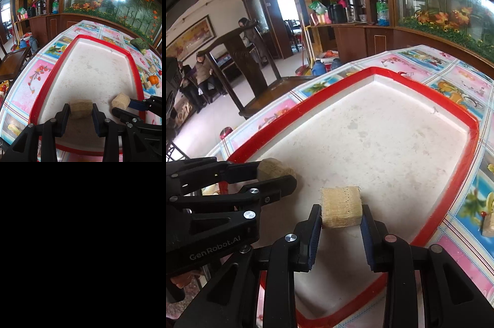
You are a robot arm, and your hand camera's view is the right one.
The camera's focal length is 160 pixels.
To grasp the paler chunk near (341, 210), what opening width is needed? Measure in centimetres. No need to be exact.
roughly 3 centimetres
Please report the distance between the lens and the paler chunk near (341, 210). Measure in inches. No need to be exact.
roughly 4 inches
